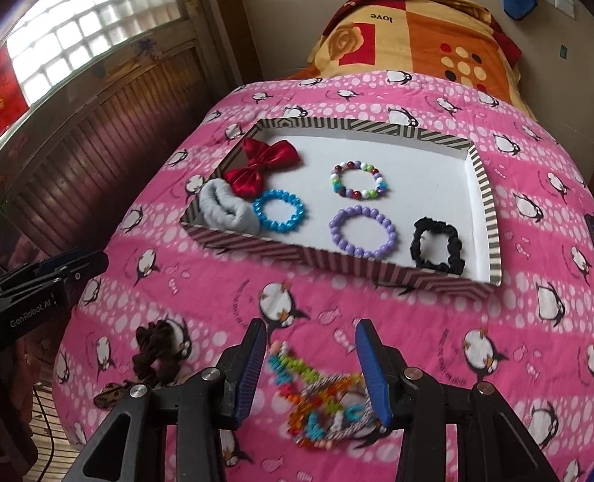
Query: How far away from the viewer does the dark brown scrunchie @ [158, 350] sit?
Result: 18.6 centimetres
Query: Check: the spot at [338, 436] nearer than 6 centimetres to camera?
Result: No
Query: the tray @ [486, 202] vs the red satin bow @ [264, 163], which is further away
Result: The red satin bow
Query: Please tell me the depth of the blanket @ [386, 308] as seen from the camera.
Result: 20.0 centimetres
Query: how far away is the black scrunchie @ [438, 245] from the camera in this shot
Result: 22.2 centimetres
